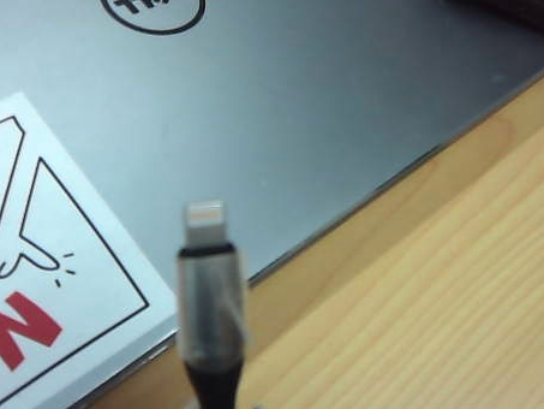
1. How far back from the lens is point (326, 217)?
Estimated at 183 millimetres.
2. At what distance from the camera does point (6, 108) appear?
Maybe 177 millimetres.
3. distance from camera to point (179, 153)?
Roughly 182 millimetres.
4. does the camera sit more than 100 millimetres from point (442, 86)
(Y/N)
Y
